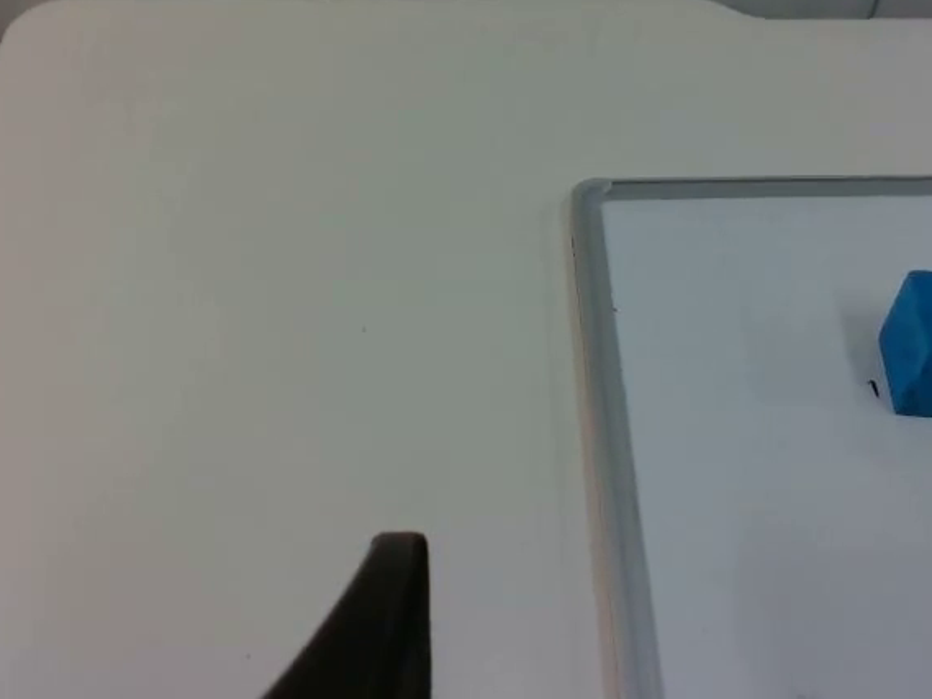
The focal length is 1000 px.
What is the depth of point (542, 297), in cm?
53.1
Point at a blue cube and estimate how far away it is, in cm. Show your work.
Pixel: (929, 342)
Endpoints: (926, 270), (926, 416)
Span in the image = 416 − 270 = 146 px
Real span ≈ 6.8 cm
Distance from the camera = focal length × real span / span in the image = 1000 × 6.8 / 146 = 46.6 cm
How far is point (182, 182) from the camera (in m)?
0.587
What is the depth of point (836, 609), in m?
0.420
